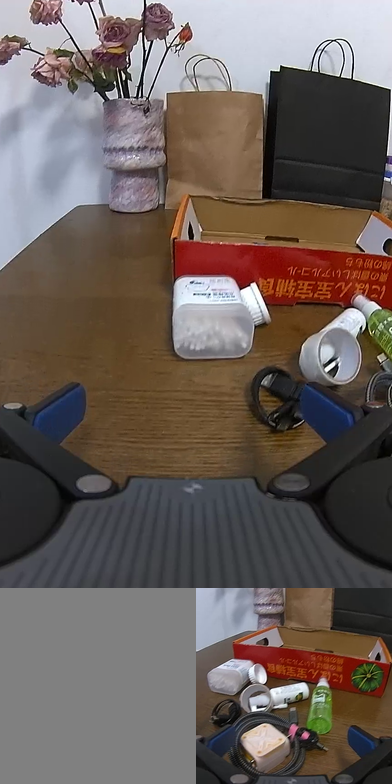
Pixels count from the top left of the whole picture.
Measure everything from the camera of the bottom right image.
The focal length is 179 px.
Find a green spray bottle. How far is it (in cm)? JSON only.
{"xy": [320, 705], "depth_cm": 23.8}
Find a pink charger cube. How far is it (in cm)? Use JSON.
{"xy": [266, 747], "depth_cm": 16.7}
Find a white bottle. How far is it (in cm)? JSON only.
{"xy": [290, 694], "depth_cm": 28.0}
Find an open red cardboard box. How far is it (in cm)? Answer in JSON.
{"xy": [316, 669], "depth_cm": 33.2}
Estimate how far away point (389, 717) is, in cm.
26.0
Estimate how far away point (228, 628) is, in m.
0.925
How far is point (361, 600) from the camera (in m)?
0.551
